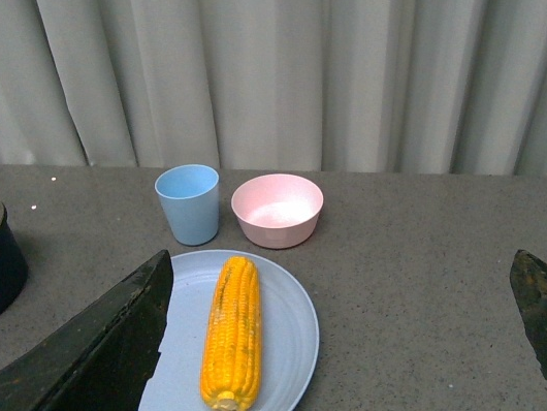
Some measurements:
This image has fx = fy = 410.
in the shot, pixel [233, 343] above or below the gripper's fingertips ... below
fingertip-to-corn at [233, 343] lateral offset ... 6.5 cm left
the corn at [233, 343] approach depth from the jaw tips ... 15.0 cm
